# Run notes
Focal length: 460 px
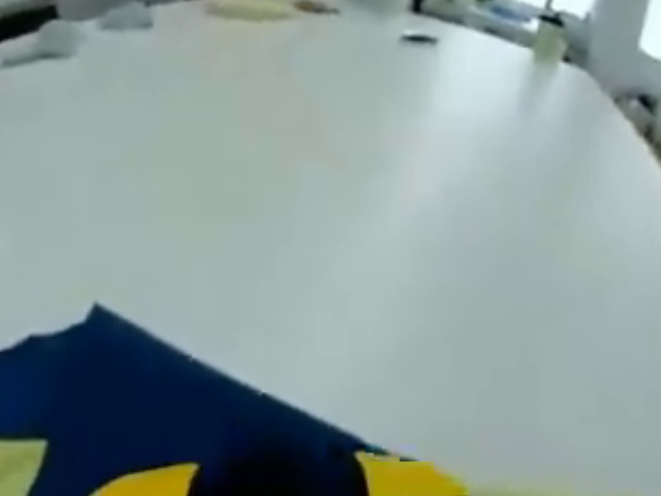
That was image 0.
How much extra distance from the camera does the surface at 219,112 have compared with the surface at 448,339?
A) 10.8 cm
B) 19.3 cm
B
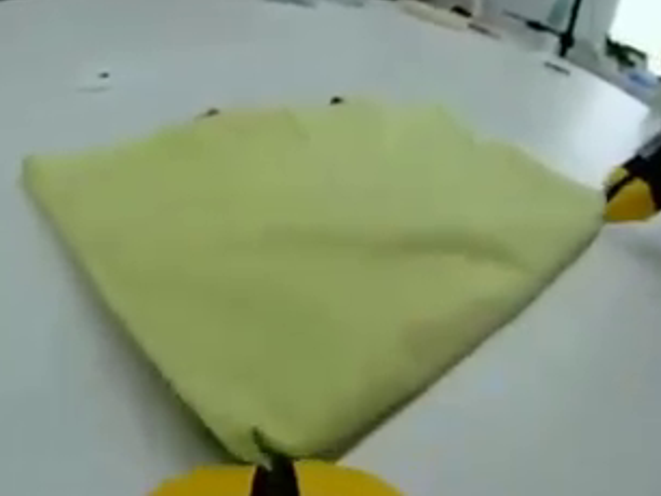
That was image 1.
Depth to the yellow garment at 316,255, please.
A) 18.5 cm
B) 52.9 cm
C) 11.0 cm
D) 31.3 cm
A
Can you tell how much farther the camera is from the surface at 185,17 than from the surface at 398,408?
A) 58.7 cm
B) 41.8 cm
B
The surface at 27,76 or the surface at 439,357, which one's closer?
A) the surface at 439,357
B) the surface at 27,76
A
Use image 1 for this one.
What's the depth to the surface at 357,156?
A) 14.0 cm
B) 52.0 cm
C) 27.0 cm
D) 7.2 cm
C
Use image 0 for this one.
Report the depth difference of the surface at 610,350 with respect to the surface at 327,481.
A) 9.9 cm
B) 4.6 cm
A
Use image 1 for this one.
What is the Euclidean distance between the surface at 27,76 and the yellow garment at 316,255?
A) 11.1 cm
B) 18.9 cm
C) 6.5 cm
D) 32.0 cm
D
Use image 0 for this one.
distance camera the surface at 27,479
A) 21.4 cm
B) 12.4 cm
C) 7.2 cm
B
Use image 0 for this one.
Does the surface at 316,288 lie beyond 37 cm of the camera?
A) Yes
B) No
B
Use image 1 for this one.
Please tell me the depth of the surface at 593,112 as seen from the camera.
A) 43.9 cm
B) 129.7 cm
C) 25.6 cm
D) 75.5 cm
D
